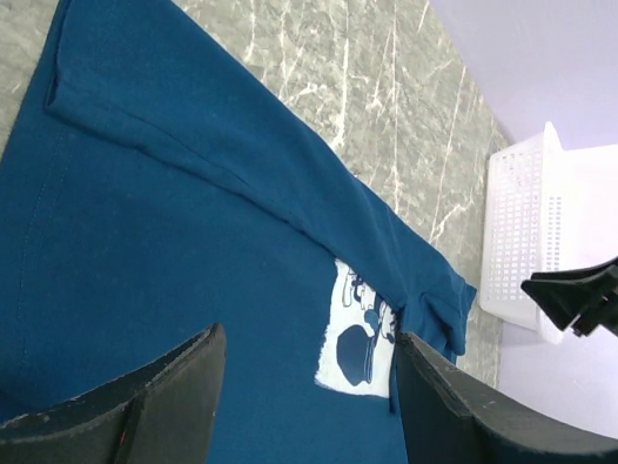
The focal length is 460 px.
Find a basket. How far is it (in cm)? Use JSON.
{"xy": [525, 204], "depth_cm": 73.5}
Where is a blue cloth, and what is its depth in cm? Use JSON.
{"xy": [166, 204], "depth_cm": 27.0}
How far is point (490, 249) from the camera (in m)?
0.773
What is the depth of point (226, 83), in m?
0.299
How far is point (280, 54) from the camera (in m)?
0.355
